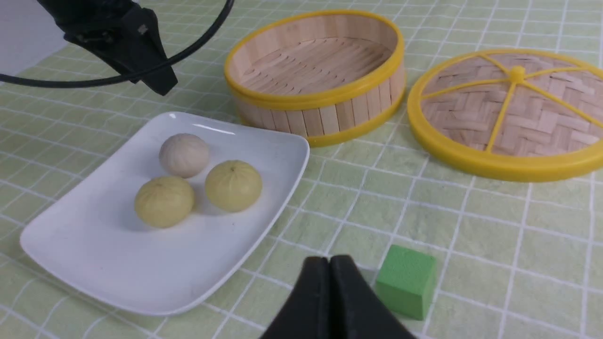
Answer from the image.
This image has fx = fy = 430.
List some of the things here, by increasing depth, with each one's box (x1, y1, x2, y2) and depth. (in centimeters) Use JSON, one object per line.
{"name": "green block", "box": [375, 245, 437, 320], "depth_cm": 30.8}
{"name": "bamboo steamer basket", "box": [408, 49, 603, 182], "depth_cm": 43.5}
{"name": "white tray", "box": [20, 112, 309, 316], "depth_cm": 43.8}
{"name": "bamboo steamer basket", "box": [224, 10, 405, 146], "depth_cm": 55.8}

